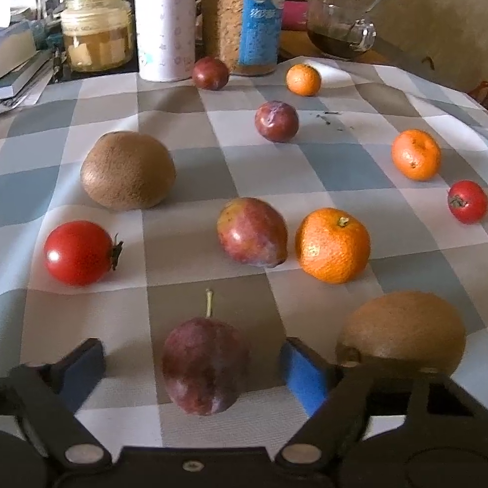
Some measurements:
Planning a pinch grasp: is the brown kiwi at (x=127, y=170) narrower than the 0.08 m finger gap? Yes or no?
Answer: Yes
Ranking the brown kiwi at (x=127, y=170) and the red tomato at (x=80, y=252) by distance from the camera, which comes out farther?
Answer: The brown kiwi
How wide does the hand have to open to take the red tomato at (x=80, y=252)?
Answer: Approximately 0.034 m
How far apart are the yellow-lidded jar at (x=97, y=20) and the brown kiwi at (x=127, y=170) in real space, point to point?
Answer: Approximately 0.285 m
